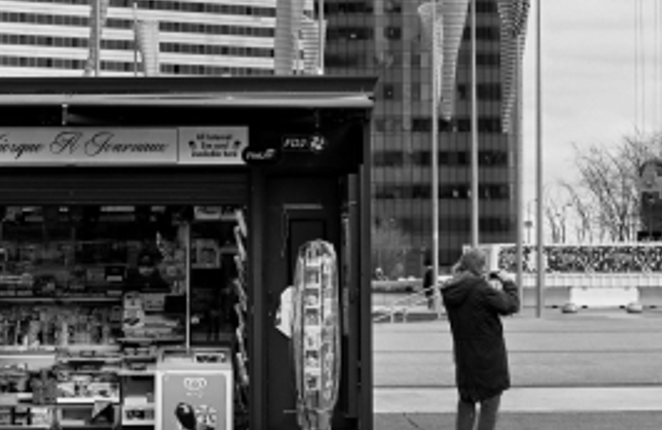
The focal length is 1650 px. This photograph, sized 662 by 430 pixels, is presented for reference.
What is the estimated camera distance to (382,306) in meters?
60.0

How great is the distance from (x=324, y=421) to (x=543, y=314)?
38.1 m

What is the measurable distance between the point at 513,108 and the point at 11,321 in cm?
2919

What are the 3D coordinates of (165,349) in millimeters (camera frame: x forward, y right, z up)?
(15576, -1558, -1265)

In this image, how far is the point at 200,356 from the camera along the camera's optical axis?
605 inches

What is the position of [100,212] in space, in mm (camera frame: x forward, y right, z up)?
(15619, -2173, 24)

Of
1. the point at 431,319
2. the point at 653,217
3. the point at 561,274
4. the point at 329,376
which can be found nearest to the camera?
the point at 329,376

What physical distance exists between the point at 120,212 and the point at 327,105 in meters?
2.56

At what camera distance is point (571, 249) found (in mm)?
64456

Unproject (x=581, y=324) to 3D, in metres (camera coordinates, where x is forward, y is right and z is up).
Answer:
(43.65, 6.61, -2.89)

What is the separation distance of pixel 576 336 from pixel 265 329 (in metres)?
22.1

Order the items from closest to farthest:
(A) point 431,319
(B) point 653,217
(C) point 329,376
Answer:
(C) point 329,376 < (A) point 431,319 < (B) point 653,217

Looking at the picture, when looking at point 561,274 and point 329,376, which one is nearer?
point 329,376

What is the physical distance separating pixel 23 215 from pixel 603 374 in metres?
11.4

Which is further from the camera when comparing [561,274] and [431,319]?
[561,274]

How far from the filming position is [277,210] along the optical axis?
600 inches

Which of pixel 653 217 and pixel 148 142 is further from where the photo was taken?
pixel 653 217

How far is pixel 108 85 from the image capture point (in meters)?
14.3

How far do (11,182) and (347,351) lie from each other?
3.41m

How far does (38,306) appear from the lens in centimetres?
1565

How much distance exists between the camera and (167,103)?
14.1 metres

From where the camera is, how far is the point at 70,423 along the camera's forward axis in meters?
15.5

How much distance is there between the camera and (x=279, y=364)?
15.2 metres
